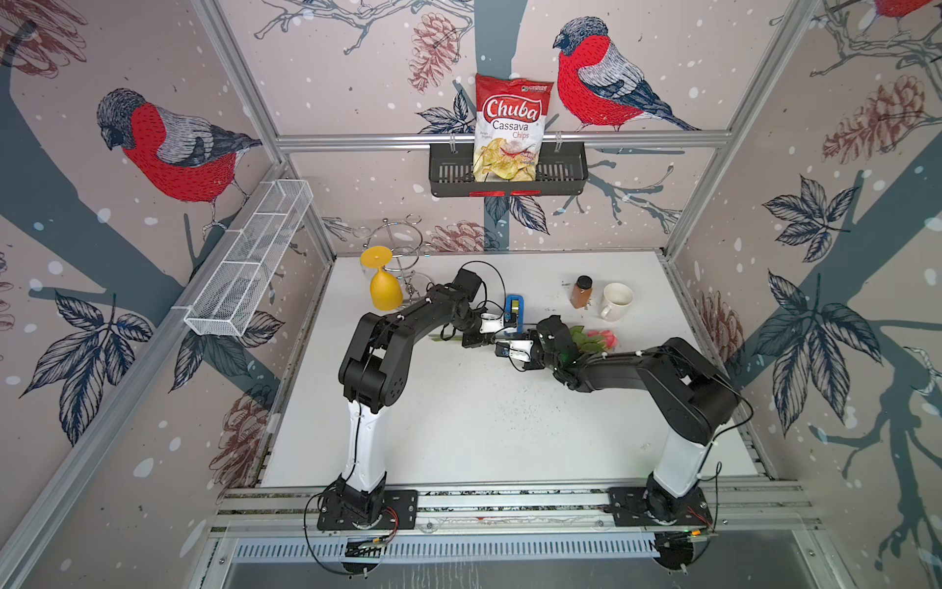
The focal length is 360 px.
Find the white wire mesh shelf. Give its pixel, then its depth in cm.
(225, 301), 71.7 cm
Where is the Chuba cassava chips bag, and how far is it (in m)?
(509, 114), 0.844 m
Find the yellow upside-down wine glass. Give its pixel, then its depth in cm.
(386, 289), 93.2 cm
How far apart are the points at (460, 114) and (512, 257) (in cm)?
50.3
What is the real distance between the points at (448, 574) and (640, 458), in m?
0.479
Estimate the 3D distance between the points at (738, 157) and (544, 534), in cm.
104.1
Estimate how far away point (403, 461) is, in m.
0.823
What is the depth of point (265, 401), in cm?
91.7
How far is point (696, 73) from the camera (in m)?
0.844
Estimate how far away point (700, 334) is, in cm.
106.8
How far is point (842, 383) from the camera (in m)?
0.670
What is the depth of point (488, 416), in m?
0.879
